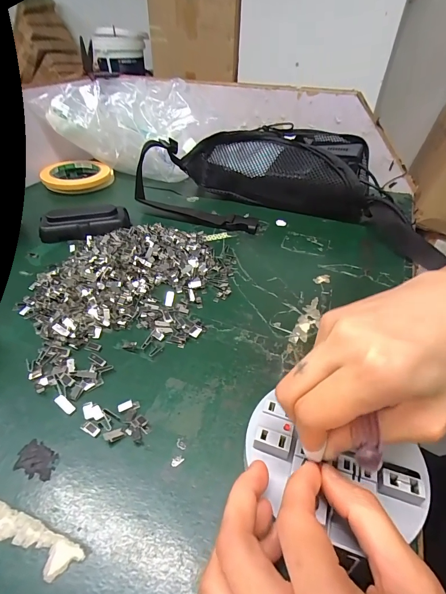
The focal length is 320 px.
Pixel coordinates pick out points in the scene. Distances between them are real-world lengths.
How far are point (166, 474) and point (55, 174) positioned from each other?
0.531 meters

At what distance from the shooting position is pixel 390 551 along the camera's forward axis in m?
0.131

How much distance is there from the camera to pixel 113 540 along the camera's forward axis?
171 mm

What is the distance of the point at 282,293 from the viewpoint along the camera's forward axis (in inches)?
12.99

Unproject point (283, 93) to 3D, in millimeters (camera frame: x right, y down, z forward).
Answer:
(95, -319, 508)

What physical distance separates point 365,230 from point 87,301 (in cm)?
35.3

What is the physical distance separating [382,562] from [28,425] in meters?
0.214

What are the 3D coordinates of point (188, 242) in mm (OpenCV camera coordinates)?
(-41, -64, 379)

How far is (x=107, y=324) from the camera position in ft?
0.951

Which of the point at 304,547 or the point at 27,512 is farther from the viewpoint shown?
the point at 27,512

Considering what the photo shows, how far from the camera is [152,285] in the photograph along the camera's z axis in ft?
1.088

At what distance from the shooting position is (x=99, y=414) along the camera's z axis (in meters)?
0.224

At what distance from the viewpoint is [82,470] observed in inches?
7.76

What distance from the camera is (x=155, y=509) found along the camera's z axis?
0.183 metres

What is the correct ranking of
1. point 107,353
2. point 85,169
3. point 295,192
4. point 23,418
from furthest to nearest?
point 85,169 > point 295,192 > point 107,353 > point 23,418

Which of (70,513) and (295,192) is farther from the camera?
(295,192)

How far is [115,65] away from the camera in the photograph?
4.681 ft

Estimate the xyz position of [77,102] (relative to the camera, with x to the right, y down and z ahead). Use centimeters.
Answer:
(-22.6, -30.2, 50.2)

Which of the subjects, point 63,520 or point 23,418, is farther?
point 23,418

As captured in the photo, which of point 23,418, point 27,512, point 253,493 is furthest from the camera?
point 23,418

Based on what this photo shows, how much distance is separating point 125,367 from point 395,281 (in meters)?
0.289

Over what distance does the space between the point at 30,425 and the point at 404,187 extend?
578mm

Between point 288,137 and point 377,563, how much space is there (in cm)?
46.1
